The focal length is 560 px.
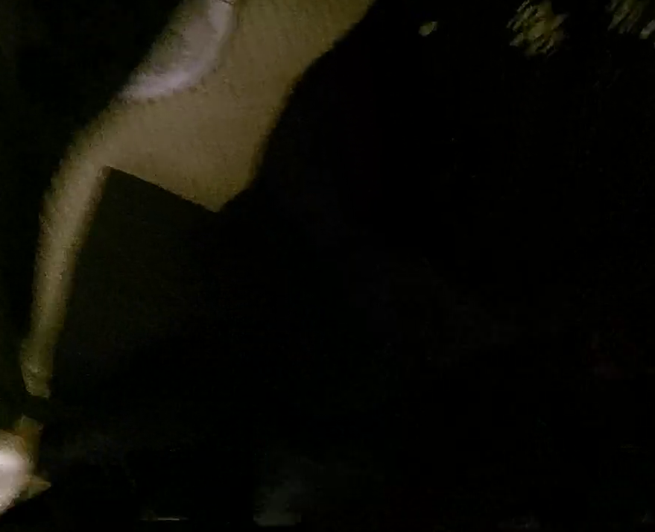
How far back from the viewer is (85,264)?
6.67 inches

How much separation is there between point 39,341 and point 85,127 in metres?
0.072

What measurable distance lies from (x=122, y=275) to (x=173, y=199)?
29 millimetres

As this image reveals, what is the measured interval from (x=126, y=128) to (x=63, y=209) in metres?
0.034

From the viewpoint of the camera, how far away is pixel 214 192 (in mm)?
175

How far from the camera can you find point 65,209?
0.553 feet

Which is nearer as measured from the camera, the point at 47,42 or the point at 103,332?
the point at 47,42

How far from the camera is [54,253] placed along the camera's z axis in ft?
0.553

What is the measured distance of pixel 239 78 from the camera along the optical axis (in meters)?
0.181

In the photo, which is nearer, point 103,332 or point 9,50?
point 9,50

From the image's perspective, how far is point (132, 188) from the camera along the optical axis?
0.568ft

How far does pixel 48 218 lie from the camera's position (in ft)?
0.545

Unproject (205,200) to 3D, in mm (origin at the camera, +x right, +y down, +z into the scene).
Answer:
(-39, -21, 174)

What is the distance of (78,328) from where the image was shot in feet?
0.548

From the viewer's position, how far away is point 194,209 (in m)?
0.172

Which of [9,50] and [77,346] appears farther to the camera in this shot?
[77,346]

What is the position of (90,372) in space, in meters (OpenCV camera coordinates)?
(-0.077, 0.033, 0.164)

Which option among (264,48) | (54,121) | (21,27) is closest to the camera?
(21,27)

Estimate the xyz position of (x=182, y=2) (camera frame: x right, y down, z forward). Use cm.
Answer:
(-5.0, -8.6, 16.4)

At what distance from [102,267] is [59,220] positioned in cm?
2.2

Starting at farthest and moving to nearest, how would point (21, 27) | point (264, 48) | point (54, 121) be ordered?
point (264, 48) > point (54, 121) > point (21, 27)

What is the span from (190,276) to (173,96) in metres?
0.062
